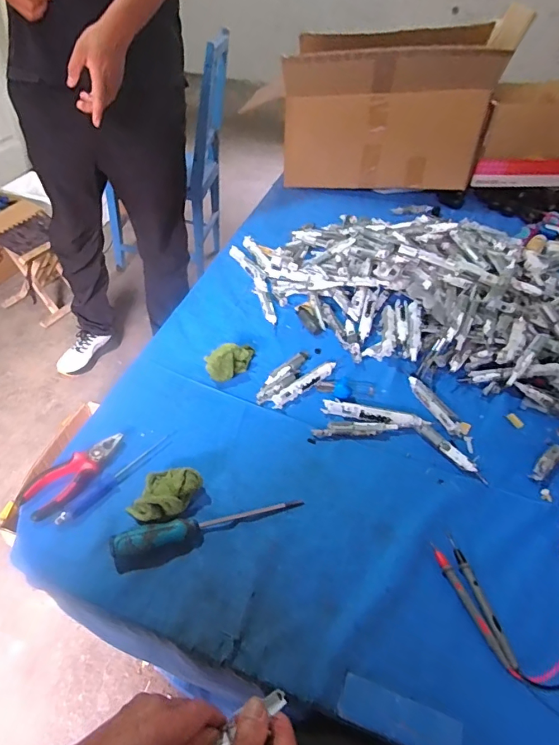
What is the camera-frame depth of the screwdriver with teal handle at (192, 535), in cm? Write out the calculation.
Edge pixels: (108, 545), (303, 506)
Actual span parallel to the image plane ≈ 24.3 cm
Apparent span = sqrt((303 - 108)^2 + (545 - 506)^2) = 199 px
Focal length ≈ 440 px
Depth = focal length * actual span / apparent span = 440 * 24.3 / 199 = 53.7 cm
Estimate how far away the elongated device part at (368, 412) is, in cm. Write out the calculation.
Edge pixels: (323, 405), (425, 424)
Actual span parallel to the image plane ≈ 15.9 cm
Apparent span = sqrt((425 - 323)^2 + (424 - 405)^2) = 104 px
Depth = focal length * actual span / apparent span = 440 * 15.9 / 104 = 67.3 cm
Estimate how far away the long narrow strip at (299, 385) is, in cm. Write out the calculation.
Edge pixels: (272, 405), (335, 363)
Actual span parallel to the image plane ≈ 12.3 cm
Apparent span = sqrt((335 - 272)^2 + (405 - 363)^2) = 76 px
Depth = focal length * actual span / apparent span = 440 * 12.3 / 76 = 71.2 cm
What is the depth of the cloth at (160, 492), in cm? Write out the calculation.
Edge pixels: (127, 513), (202, 478)
Actual span parallel to the image plane ≈ 10.6 cm
Apparent span = sqrt((202 - 127)^2 + (513 - 478)^2) = 83 px
Depth = focal length * actual span / apparent span = 440 * 10.6 / 83 = 56.2 cm
